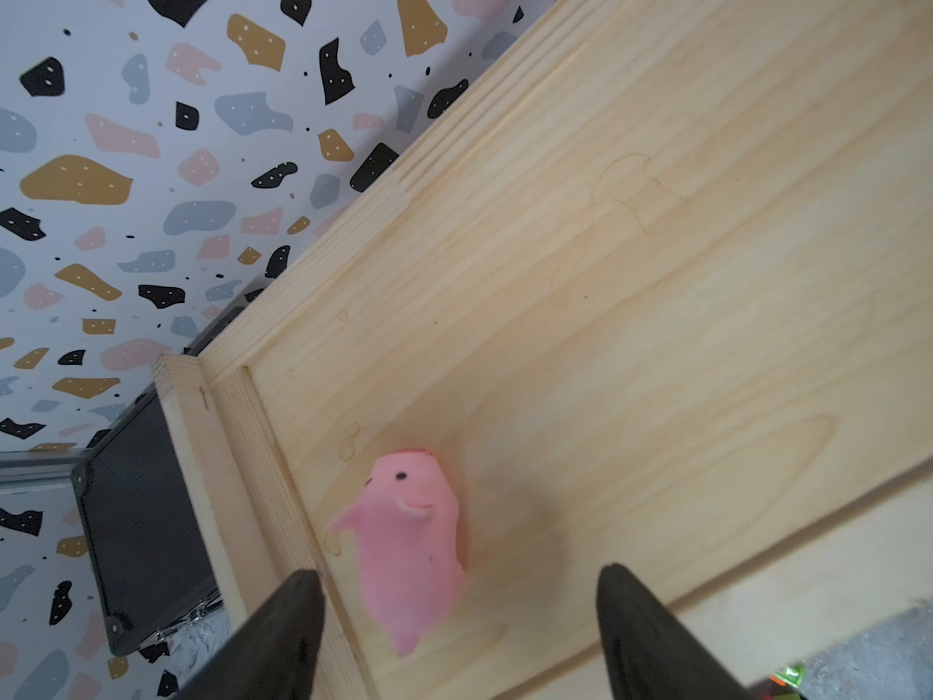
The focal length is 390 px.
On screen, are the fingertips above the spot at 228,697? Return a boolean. True.
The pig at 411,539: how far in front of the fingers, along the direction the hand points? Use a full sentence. In the pointing direction, the distance still to close between the jaws and the pig at 411,539 is 1.6 cm.
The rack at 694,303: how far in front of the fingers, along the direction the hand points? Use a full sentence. In the pointing direction, the distance still to close between the jaws and the rack at 694,303 is 4.7 cm.
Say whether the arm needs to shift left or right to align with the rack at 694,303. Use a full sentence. Horizontally, the rack at 694,303 is offset from the gripper to the right.
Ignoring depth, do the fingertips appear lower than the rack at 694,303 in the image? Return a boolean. True.
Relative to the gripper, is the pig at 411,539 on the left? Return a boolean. true
